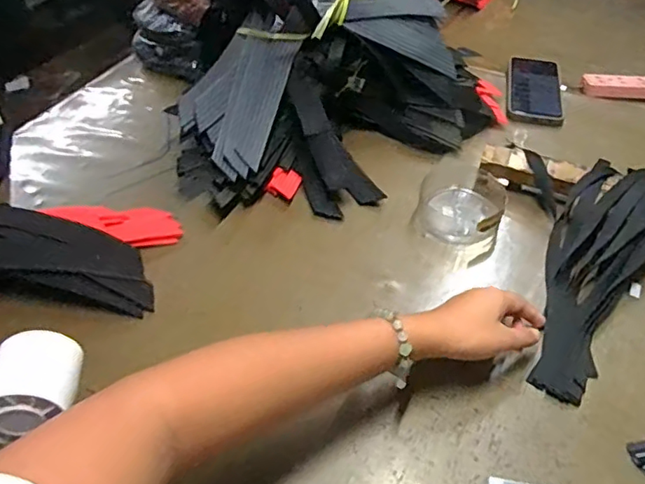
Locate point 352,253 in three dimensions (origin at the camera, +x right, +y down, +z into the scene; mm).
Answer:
(34, 11, 606)

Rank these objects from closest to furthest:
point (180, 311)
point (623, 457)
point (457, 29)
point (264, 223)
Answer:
point (623, 457) < point (180, 311) < point (264, 223) < point (457, 29)

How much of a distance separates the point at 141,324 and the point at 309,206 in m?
0.22

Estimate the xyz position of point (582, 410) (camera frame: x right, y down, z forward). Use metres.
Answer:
(0.231, 0.148, 0.485)

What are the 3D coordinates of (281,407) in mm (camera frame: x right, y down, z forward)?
(-26, 107, 376)

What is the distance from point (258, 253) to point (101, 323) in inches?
6.51

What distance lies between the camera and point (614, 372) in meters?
0.50

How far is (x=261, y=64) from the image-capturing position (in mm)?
635

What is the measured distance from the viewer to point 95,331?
565 mm

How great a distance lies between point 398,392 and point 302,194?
0.894ft

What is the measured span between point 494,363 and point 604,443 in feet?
0.35

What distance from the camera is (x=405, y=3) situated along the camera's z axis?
66.6 cm

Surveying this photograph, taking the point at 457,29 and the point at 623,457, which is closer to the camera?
the point at 623,457

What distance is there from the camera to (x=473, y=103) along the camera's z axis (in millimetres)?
720

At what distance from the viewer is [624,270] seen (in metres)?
0.55

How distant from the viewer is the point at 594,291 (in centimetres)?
54.6

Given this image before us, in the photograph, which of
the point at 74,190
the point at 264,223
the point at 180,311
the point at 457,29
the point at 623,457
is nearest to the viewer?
the point at 623,457

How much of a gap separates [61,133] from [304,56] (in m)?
0.39

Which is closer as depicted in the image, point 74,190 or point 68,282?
point 68,282

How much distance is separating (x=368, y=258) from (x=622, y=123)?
46.7 cm

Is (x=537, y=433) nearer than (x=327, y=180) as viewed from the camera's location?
Yes

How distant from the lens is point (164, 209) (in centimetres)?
67.8

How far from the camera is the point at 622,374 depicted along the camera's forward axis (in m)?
0.50
